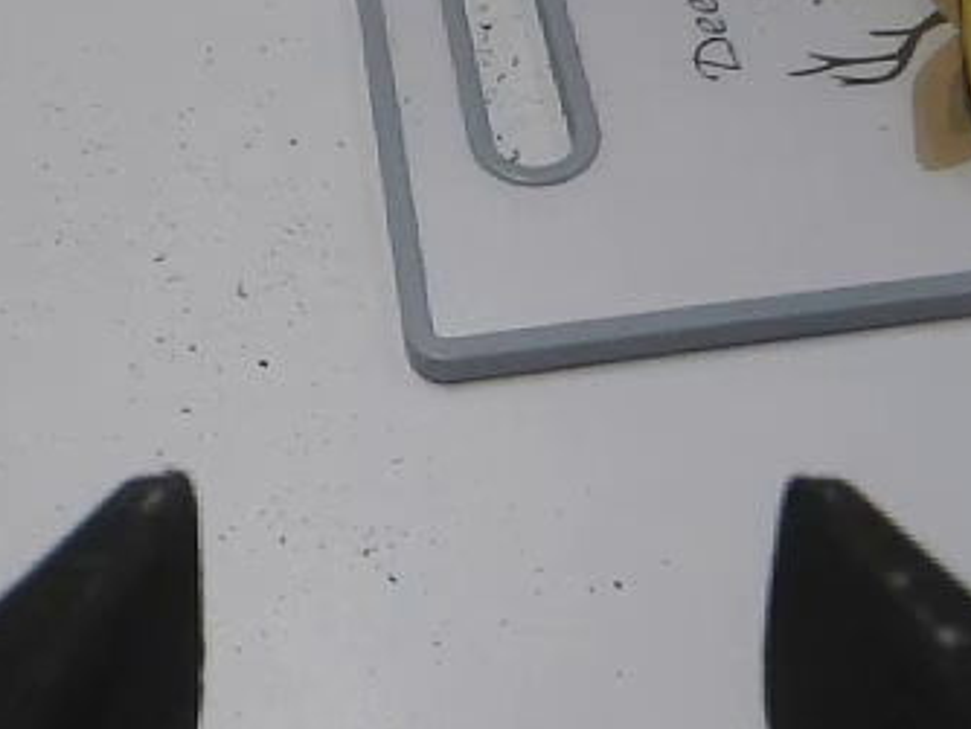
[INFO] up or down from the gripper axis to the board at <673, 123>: down
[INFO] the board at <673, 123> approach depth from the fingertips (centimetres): 30.4
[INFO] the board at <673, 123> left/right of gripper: right
